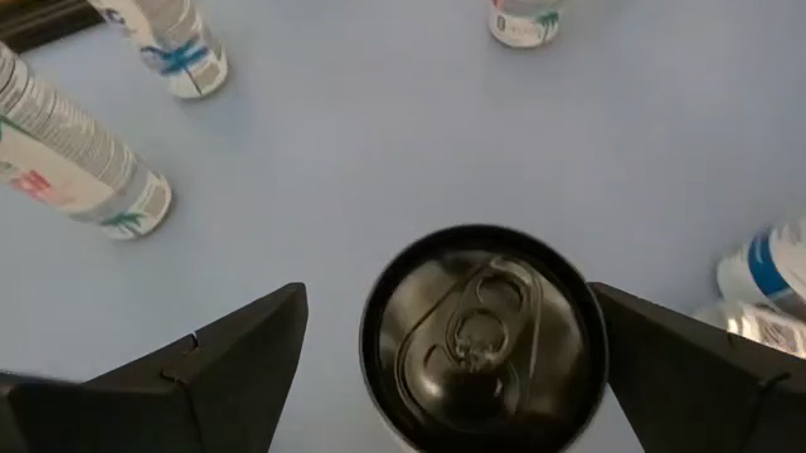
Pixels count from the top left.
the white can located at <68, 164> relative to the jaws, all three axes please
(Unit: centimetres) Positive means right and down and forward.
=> [-20.6, -1.2, +13.4]
